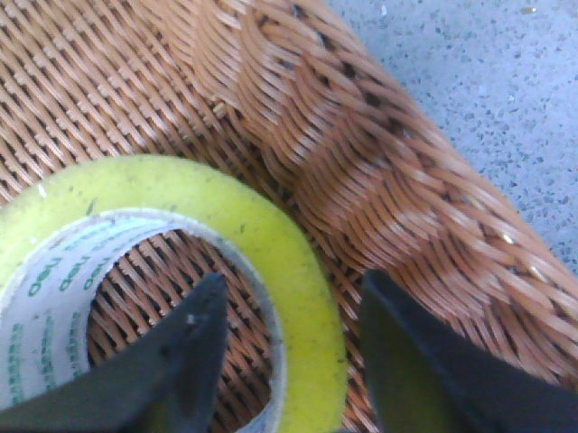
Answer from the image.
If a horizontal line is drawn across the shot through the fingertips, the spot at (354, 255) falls above it.
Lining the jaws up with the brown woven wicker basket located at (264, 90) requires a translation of 7 mm left and 54 mm up.
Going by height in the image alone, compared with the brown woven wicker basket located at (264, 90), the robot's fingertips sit lower.
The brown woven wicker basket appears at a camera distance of 141 mm.
